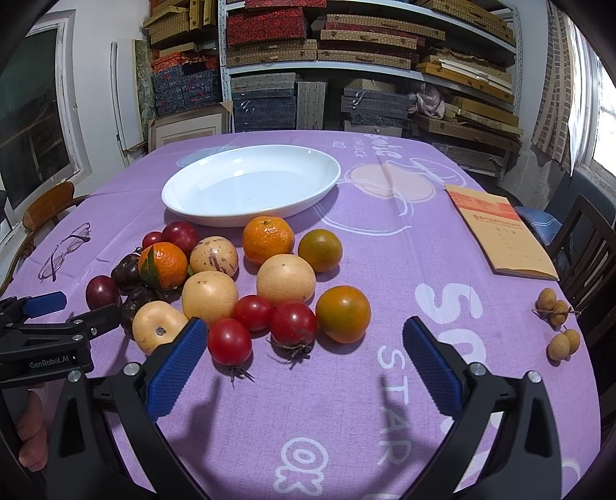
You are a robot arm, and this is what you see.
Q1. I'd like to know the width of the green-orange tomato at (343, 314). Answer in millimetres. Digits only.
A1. 36

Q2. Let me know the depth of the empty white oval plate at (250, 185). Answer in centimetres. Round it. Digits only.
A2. 34

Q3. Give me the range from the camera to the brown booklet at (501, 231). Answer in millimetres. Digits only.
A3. 259

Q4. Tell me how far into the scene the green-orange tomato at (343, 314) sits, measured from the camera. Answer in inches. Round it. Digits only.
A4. 6

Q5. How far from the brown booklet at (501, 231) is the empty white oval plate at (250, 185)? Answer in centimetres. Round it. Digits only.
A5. 39

